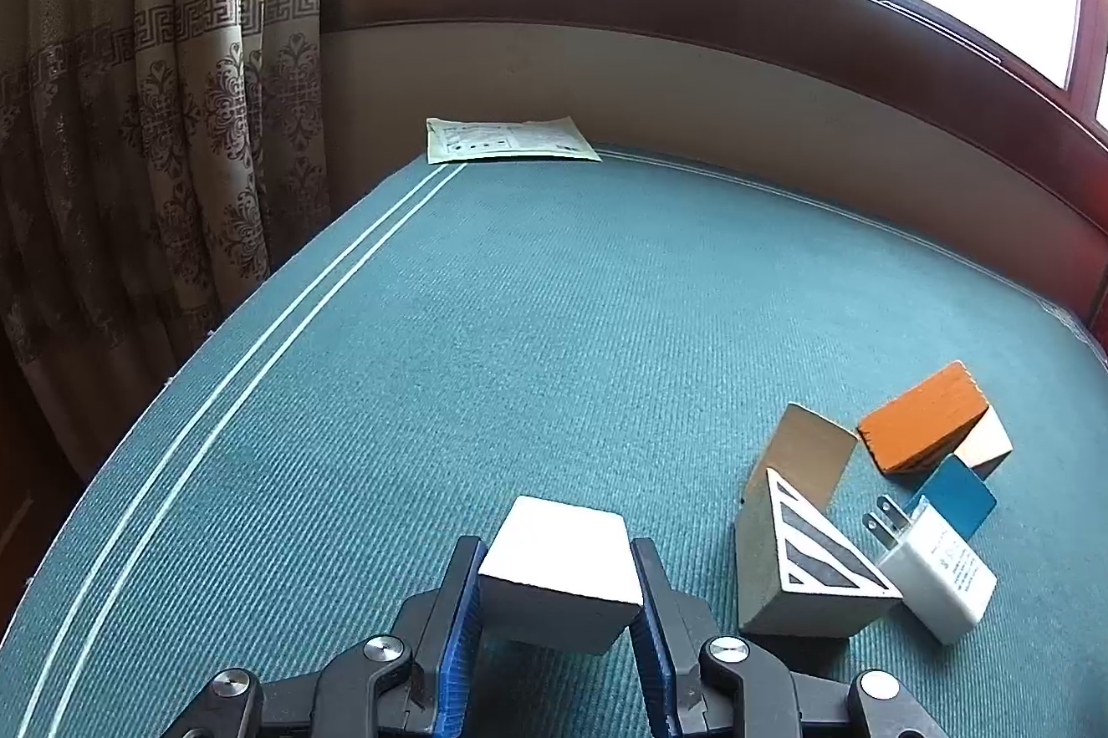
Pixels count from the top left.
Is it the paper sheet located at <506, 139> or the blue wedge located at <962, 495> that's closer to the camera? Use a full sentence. Of the paper sheet located at <506, 139> and the blue wedge located at <962, 495>, the one in front from the camera's view is the blue wedge.
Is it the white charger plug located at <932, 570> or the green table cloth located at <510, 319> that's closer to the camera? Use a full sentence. Of the white charger plug located at <932, 570> and the green table cloth located at <510, 319>, the one in front from the camera's view is the white charger plug.
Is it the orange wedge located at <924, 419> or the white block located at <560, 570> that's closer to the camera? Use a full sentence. Of the orange wedge located at <924, 419> and the white block located at <560, 570>, the one in front from the camera's view is the white block.
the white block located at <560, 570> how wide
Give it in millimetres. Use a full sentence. Measured across, the white block located at <560, 570> comes to 31 millimetres.
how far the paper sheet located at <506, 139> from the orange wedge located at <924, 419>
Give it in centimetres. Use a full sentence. Measured in 3D, the distance from the paper sheet located at <506, 139> to the orange wedge located at <924, 419> is 39.0 centimetres.
